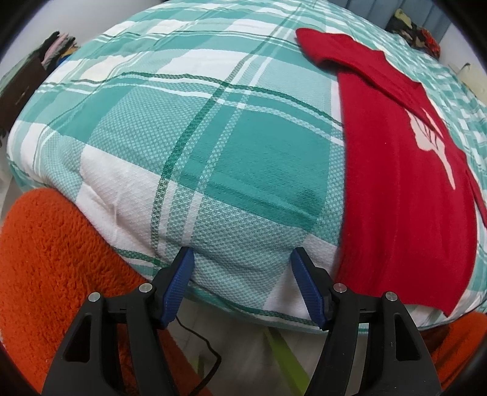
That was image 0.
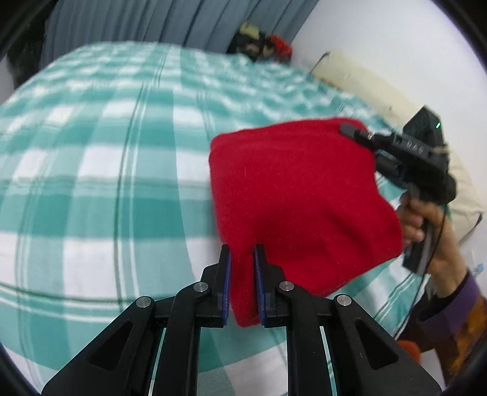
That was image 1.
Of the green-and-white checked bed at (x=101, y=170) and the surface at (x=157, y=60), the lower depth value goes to the green-and-white checked bed at (x=101, y=170).
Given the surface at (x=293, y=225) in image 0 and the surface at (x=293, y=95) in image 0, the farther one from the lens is the surface at (x=293, y=95) in image 0.
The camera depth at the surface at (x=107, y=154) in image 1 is 26.1 cm.
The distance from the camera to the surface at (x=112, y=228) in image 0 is 11.5 cm.
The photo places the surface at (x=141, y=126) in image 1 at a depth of 33.4 cm.
